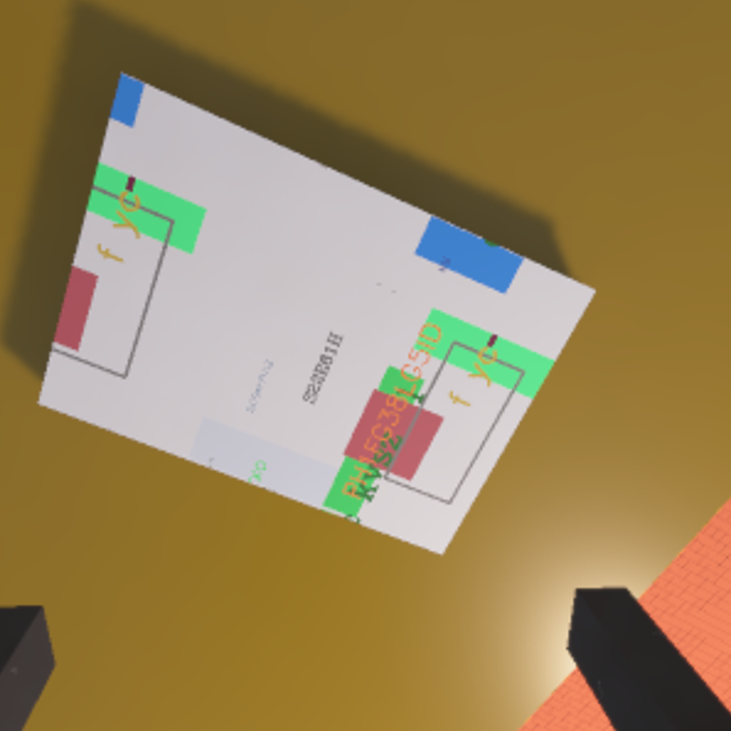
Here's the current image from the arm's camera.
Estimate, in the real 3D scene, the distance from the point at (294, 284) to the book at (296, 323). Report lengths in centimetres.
1.9 cm.

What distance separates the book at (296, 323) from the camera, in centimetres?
33.5 cm.

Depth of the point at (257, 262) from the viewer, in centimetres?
32.6 cm.

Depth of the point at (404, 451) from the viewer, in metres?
0.356 m.

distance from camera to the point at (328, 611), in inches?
16.0 in.

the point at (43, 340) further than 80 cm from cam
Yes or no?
No.

